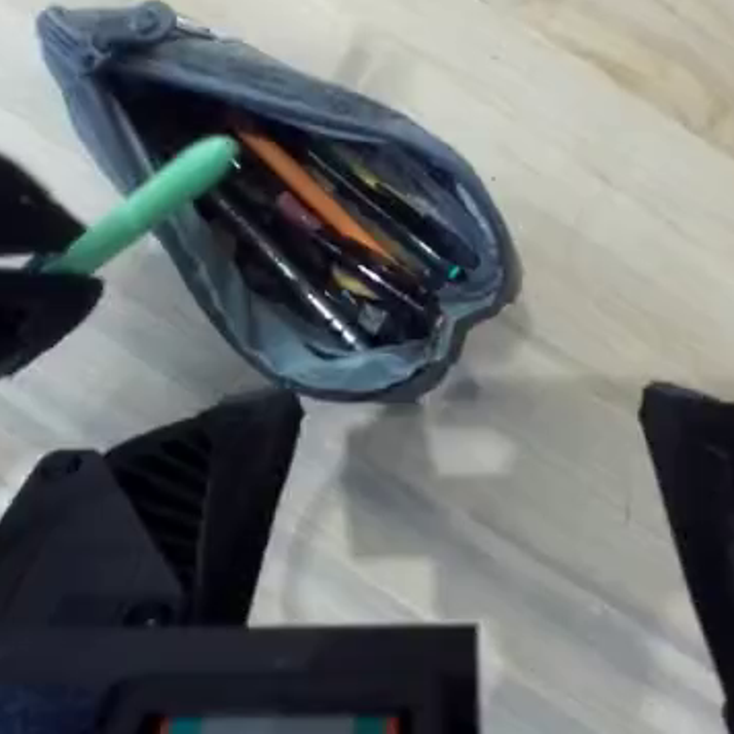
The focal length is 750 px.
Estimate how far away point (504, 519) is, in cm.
38.2
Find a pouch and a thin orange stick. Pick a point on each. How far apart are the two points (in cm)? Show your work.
Pouch: at (395, 354), depth ≈ 33.9 cm
Thin orange stick: at (313, 200), depth ≈ 34.3 cm
Difference in the image plane ≈ 8.0 cm
Depth difference = 34.3 - 33.9 = 0.4 cm
Distance = √(difference in the image plane² + depth difference²) = √(8.0² + 0.4²) = 8.0 cm
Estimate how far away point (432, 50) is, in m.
0.38
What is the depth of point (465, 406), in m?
0.38
